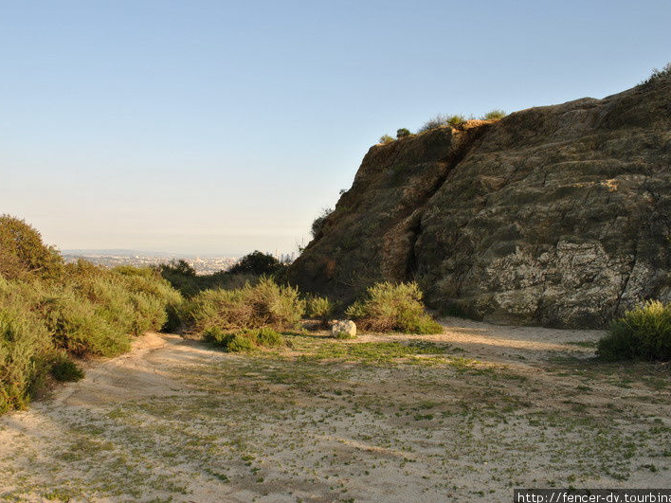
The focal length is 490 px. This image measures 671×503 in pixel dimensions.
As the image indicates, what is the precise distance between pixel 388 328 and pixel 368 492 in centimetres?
921

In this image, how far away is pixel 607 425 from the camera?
5.02 m

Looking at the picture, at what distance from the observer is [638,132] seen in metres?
16.2

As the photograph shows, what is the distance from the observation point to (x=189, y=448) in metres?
4.51

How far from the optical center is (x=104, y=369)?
780cm

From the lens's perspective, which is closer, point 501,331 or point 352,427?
point 352,427

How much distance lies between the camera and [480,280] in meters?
14.8

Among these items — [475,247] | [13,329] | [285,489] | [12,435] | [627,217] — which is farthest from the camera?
[475,247]

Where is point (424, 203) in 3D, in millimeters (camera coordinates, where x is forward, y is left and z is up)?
(20497, -3692, 2015)

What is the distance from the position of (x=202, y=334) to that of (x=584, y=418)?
8570mm

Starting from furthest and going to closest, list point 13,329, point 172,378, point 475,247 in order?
point 475,247 > point 172,378 > point 13,329

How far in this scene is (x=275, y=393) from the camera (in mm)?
6627

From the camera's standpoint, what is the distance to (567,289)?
13344 millimetres

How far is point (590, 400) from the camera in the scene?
5984mm

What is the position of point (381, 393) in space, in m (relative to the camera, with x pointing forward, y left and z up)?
(6.58, -0.62, -1.91)

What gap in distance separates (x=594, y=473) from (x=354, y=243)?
53.9 feet

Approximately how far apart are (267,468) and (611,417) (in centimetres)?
373

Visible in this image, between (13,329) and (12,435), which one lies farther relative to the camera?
(13,329)

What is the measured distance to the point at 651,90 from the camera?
56.4 feet

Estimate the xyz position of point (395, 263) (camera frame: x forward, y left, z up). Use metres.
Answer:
(18.24, -2.23, -0.46)

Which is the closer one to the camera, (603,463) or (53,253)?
(603,463)

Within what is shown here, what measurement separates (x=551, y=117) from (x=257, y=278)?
1563cm

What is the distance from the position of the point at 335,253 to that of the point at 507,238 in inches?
295
